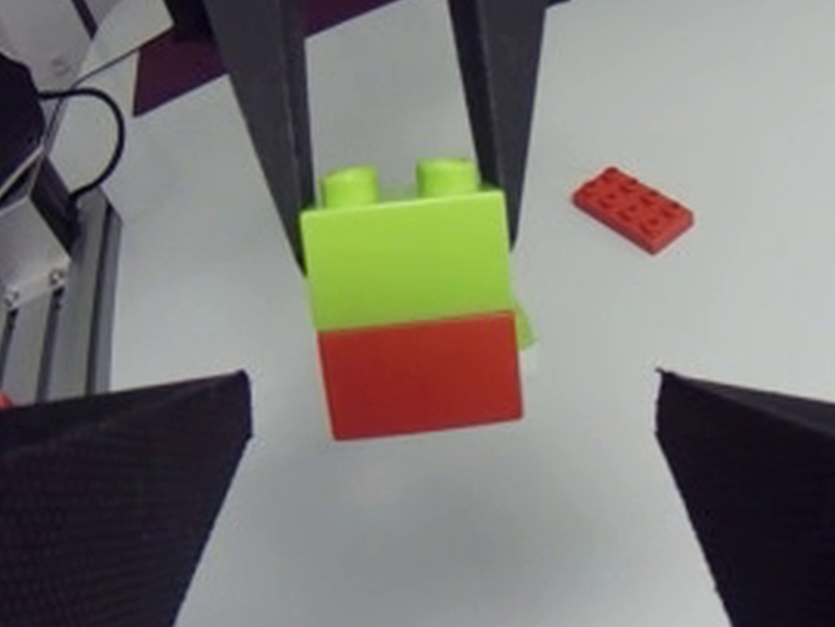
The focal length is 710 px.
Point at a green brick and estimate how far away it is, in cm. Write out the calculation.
Location: (405, 256)
Edge pixels: (307, 253), (504, 232)
Size in pixels = √((504 - 307)² + (253 - 232)²) = 198 px
Actual size ≈ 3.0 cm
Distance = focal length · actual size / size in pixels = 710 · 3.0 / 198 = 10.8 cm
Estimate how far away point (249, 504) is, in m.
0.291
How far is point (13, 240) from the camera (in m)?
0.392
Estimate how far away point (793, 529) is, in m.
0.068
